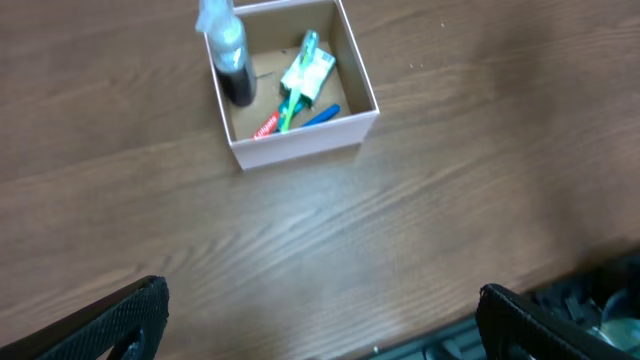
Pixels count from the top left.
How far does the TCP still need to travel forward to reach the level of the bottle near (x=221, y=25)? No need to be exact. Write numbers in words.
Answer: Three hundred twenty-nine millimetres.
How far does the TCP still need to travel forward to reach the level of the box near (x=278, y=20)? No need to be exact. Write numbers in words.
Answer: Four hundred thirty-seven millimetres.
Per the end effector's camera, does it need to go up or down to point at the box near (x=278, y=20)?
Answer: Up.
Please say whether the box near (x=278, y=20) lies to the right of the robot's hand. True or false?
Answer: False.
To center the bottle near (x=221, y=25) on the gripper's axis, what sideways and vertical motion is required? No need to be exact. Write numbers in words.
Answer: Left: one hundred eleven millimetres, up: seventy millimetres.
